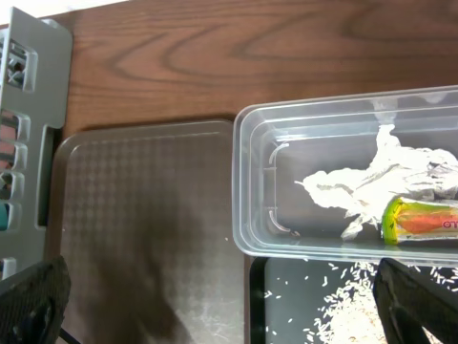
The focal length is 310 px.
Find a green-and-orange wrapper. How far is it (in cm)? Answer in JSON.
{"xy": [416, 221], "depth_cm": 28.7}
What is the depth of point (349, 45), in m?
0.362
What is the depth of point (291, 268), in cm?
34.5
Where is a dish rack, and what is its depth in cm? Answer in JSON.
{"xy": [11, 61], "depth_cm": 41.2}
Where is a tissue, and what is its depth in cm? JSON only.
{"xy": [416, 173], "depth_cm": 29.5}
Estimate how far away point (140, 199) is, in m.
0.416
